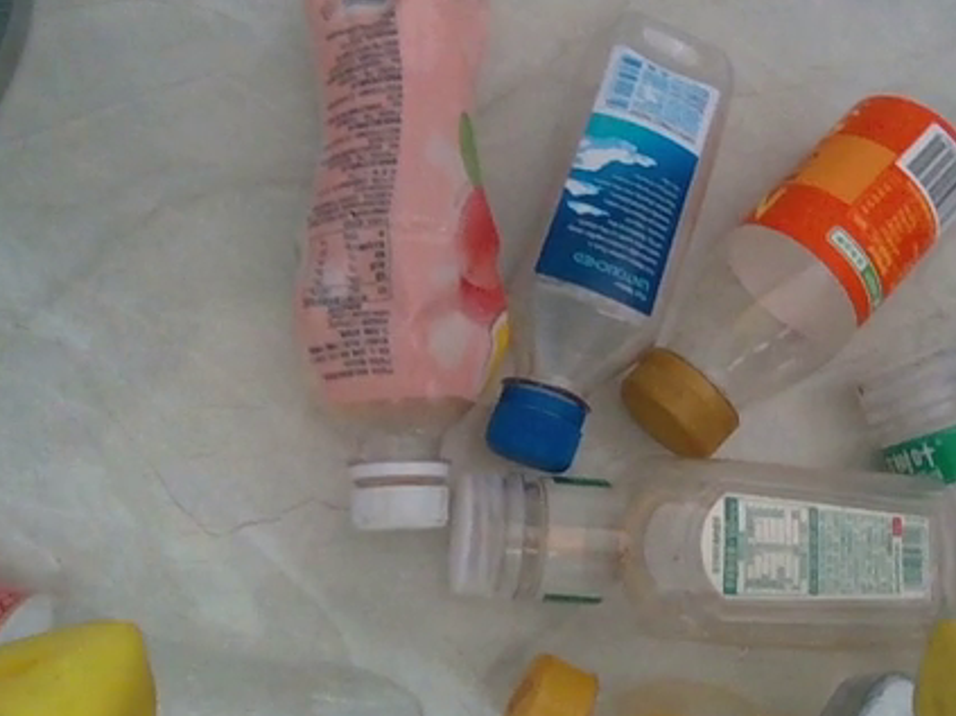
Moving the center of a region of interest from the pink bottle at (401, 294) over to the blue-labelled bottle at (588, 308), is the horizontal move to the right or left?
Right.
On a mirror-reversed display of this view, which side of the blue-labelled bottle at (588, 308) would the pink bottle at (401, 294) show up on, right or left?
Right.
